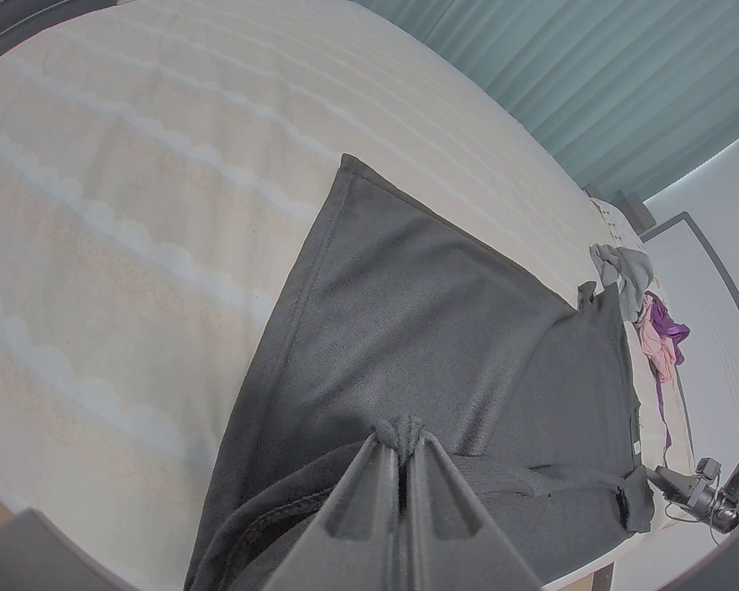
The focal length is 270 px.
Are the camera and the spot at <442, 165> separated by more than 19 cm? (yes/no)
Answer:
yes
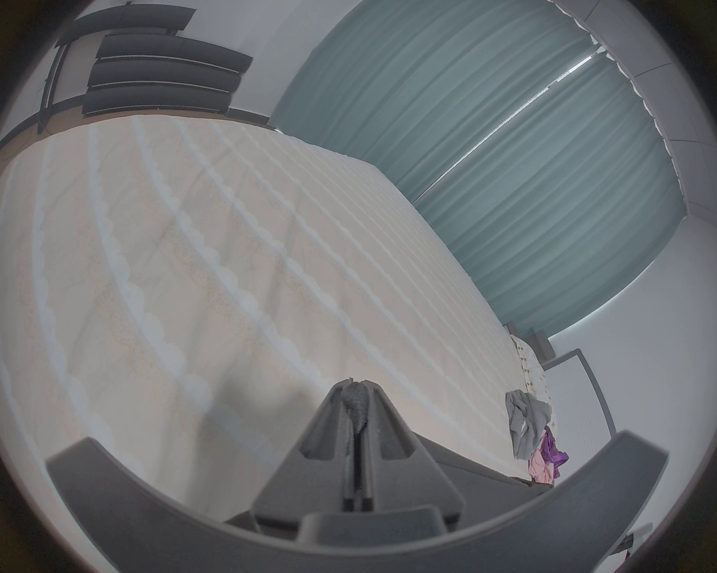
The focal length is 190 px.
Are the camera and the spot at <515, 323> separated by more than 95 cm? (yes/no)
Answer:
yes
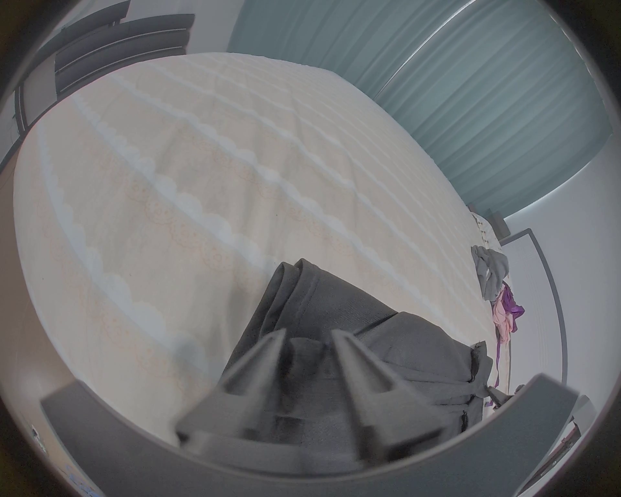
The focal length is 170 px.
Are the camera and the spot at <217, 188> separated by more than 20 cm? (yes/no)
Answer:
no
